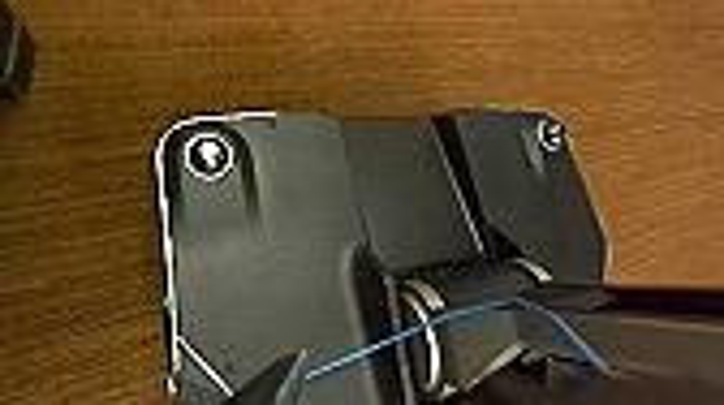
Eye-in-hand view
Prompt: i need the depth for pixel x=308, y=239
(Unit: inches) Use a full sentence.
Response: The distance from the camera to pixel x=308, y=239 comes out to 18.1 inches.

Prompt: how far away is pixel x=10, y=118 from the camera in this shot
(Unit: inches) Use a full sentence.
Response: The depth of pixel x=10, y=118 is 21.6 inches.

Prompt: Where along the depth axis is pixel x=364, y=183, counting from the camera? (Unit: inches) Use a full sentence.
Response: Pixel x=364, y=183 sits 21.7 inches from the camera.

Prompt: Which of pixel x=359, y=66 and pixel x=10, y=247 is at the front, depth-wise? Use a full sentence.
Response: Between pixel x=359, y=66 and pixel x=10, y=247, the one closer to the camera is pixel x=10, y=247.

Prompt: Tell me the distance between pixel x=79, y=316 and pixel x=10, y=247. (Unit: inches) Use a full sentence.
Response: Between pixel x=79, y=316 and pixel x=10, y=247, the distance is 5.6 inches.

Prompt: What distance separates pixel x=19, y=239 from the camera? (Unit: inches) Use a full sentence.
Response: Pixel x=19, y=239 is at a depth of 19.4 inches.

